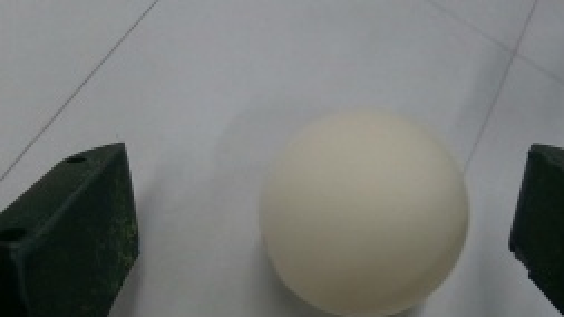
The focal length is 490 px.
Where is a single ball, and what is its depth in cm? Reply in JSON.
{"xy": [364, 213], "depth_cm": 7.7}
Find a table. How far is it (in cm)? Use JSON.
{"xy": [45, 47], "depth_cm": 11.4}
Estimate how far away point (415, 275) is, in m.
0.083
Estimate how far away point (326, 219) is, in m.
0.078
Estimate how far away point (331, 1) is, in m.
0.138
